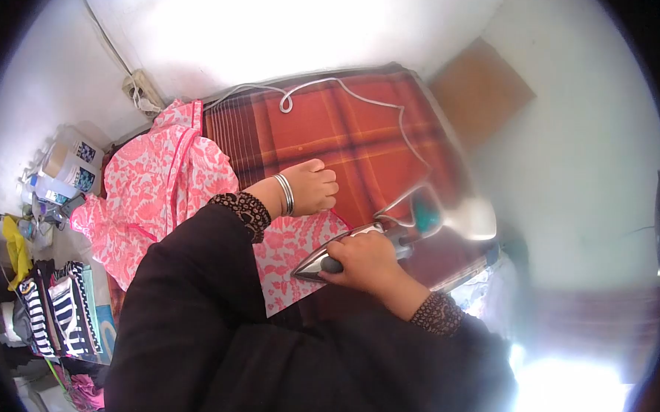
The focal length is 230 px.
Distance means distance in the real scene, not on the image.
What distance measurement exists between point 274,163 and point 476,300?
852 mm

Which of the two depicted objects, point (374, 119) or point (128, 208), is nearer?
point (128, 208)

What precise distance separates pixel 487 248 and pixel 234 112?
74.6 cm

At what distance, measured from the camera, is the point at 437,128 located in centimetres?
57.3

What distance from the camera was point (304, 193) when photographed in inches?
14.24

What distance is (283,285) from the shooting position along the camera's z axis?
0.423 meters

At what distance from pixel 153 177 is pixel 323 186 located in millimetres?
377

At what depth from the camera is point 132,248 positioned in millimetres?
377

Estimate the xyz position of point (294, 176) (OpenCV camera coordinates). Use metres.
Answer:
(-0.057, -0.048, 0.361)

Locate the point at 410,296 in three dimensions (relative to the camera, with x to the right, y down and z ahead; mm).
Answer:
(121, 133, 307)

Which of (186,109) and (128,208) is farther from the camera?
(186,109)

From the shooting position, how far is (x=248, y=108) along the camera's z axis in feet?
1.726

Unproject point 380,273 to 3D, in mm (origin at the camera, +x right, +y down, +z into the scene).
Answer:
(74, 98, 317)

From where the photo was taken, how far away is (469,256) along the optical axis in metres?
0.479

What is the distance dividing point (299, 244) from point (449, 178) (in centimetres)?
41.2

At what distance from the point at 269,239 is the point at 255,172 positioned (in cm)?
15.3

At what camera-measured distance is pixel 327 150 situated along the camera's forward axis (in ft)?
1.691

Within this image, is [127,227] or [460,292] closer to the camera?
[127,227]

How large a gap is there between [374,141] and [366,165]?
0.071 m

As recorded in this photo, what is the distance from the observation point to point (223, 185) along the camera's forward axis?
42.0 centimetres

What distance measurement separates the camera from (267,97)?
1.753ft

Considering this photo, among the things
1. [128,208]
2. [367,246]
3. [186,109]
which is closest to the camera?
[367,246]

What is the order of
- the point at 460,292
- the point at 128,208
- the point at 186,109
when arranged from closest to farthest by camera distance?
the point at 128,208, the point at 186,109, the point at 460,292
